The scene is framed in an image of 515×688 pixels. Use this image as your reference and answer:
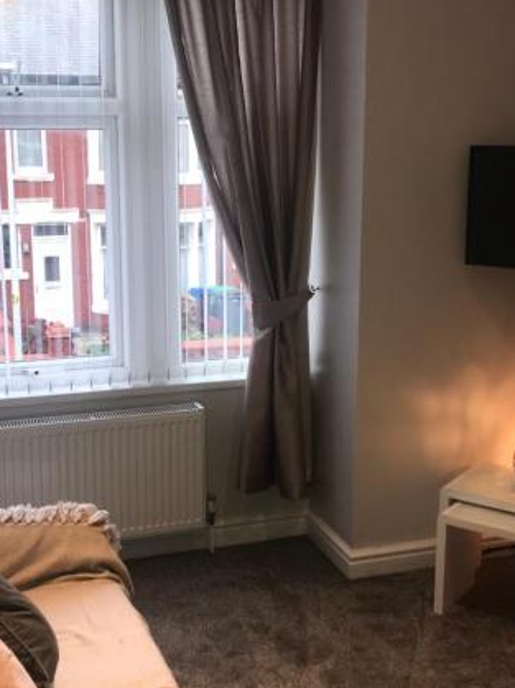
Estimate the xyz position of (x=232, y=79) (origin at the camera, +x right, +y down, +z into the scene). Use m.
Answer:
(-0.09, -0.93, 3.71)

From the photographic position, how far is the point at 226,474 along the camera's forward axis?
4.13 m

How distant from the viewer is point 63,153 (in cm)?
370

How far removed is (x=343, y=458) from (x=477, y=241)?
0.94 meters

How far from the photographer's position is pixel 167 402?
157 inches

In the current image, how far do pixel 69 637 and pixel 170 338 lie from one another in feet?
5.41

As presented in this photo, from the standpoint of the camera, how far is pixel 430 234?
12.2 feet

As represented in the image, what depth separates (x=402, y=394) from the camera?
12.6 ft

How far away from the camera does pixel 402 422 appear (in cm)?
385

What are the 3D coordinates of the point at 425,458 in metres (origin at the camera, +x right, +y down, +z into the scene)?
(0.62, 0.43, 3.91)

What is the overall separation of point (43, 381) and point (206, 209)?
34.4 inches

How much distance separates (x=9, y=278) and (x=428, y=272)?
149cm

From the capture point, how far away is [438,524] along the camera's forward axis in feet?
11.8

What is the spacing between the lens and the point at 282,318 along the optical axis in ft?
12.8

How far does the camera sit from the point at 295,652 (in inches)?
131

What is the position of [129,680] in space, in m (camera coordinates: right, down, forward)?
(-0.29, 0.75, 2.32)

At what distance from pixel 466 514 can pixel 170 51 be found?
1926 mm

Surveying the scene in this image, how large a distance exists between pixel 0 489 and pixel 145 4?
70.2 inches

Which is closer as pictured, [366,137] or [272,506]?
[366,137]
